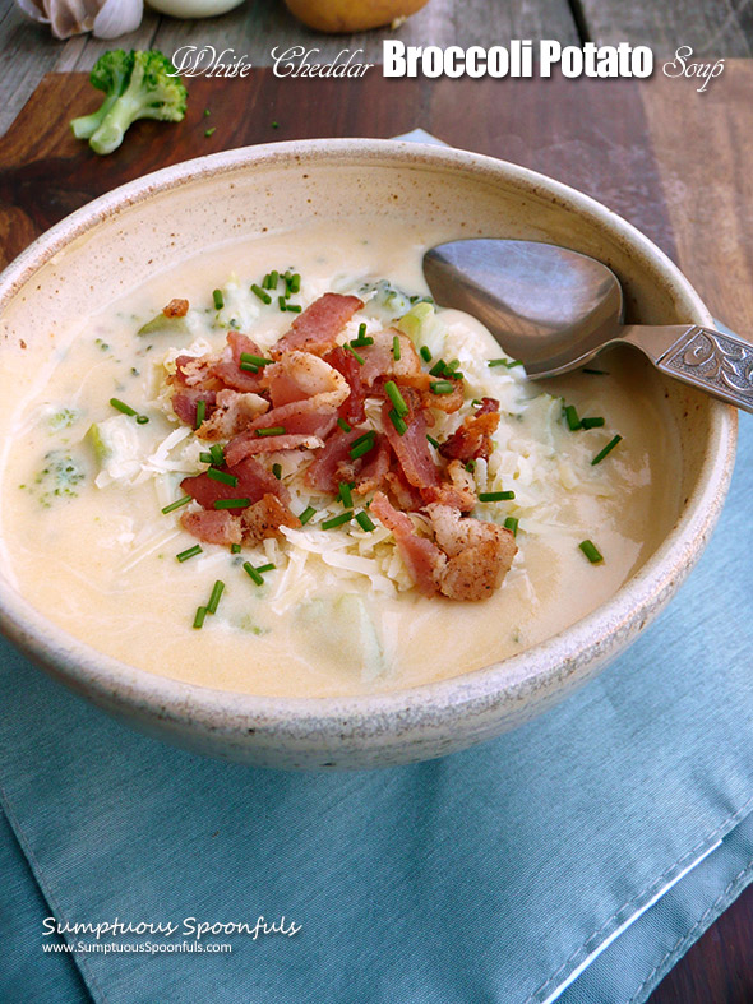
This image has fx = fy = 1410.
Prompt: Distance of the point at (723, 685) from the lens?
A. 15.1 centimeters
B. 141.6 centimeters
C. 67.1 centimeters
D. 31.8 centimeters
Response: D

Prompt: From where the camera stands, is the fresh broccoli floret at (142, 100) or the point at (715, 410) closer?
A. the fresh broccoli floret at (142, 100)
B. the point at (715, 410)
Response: B

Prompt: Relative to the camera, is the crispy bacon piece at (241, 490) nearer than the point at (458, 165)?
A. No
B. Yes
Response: B

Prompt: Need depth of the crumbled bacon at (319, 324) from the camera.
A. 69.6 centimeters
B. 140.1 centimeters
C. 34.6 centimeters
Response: C

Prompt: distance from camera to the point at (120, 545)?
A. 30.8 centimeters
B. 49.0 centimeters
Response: A

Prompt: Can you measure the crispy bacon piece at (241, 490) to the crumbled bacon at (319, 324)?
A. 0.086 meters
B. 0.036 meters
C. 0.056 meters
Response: C

